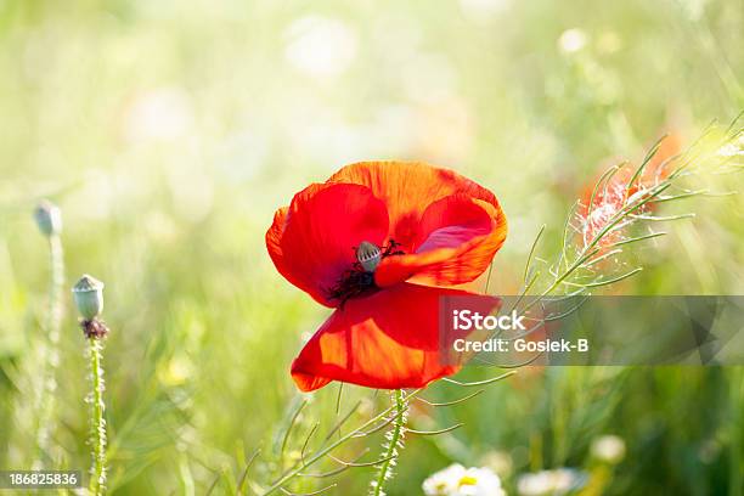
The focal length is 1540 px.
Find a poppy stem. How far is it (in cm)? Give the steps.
Location: (50, 351)
Edge pixels: (43, 466), (57, 235)
Size in the image = √((57 - 43)² + (466 - 235)²) = 231 px
True size ≈ 8.0 cm
Depth = focal length · true size / size in the image = 1540 · 8.0 / 231 = 53.3 cm
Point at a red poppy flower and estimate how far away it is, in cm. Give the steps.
Location: (383, 266)
Edge pixels: (308, 390), (432, 167)
Size in the image = √((432 - 308)² + (390 - 167)²) = 255 px
True size ≈ 7.8 cm
Depth = focal length · true size / size in the image = 1540 · 7.8 / 255 = 47.1 cm
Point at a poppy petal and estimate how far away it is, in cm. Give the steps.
Location: (379, 342)
Edge pixels: (292, 371), (496, 303)
Size in the image = √((496 - 292)² + (371 - 303)²) = 215 px
True size ≈ 6.3 cm
Depth = focal length · true size / size in the image = 1540 · 6.3 / 215 = 45.1 cm
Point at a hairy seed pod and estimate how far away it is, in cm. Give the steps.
Location: (89, 297)
Edge pixels: (86, 274), (91, 319)
Size in the image = √((91 - 86)² + (319 - 274)²) = 45 px
True size ≈ 1.4 cm
Depth = focal length · true size / size in the image = 1540 · 1.4 / 45 = 47.9 cm
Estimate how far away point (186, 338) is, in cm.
61.7
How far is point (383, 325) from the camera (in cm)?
45.7
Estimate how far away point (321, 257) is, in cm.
48.1
